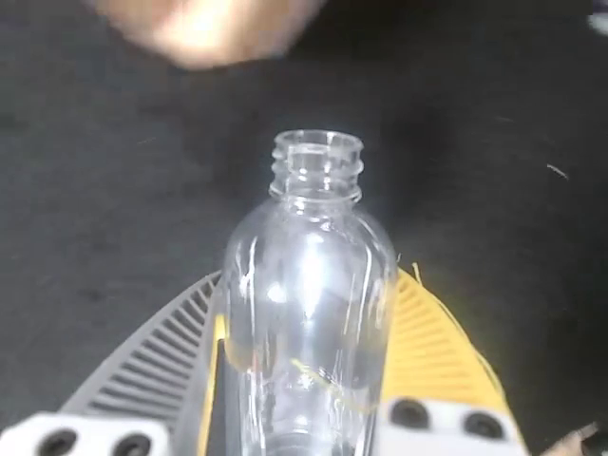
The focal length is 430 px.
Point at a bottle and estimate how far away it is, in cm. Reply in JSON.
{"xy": [330, 313], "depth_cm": 10.6}
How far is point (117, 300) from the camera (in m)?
0.163
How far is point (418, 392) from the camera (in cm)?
8.6
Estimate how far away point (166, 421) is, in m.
0.080
